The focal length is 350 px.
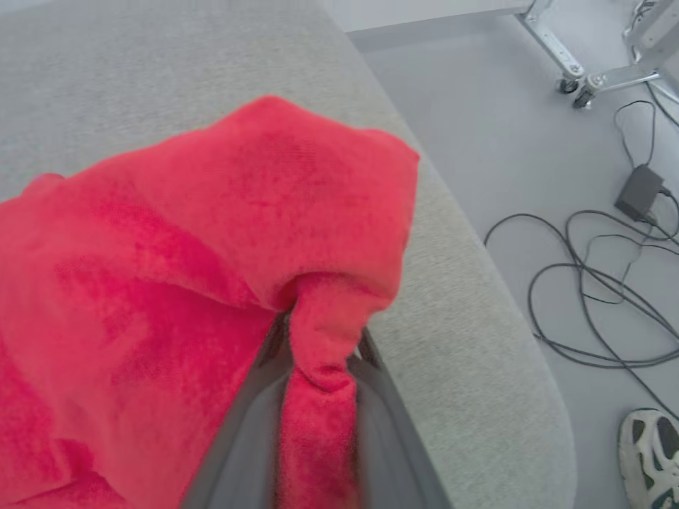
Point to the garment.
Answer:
(145, 283)

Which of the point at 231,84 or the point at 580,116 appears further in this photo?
the point at 580,116

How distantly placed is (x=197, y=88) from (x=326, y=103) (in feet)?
0.319

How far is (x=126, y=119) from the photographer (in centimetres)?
23.5

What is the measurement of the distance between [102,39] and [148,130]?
0.365ft

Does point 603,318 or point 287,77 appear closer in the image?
point 287,77

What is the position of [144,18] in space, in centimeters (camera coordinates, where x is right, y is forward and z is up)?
(-16.5, 29.5, 20.0)

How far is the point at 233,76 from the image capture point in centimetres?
27.7

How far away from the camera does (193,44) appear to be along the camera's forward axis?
28.8 centimetres

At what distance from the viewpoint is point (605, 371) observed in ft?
1.666

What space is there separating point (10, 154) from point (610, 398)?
0.710 m

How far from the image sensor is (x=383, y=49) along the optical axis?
0.763 meters

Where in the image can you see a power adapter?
[637, 189]

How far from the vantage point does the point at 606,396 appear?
498 mm

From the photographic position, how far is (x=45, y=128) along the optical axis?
21.8cm

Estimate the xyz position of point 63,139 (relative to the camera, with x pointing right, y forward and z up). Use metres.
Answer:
(-0.178, 0.216, 0.075)

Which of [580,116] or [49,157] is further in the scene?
[580,116]

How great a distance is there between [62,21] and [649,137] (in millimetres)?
1005

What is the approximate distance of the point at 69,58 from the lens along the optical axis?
0.837 ft
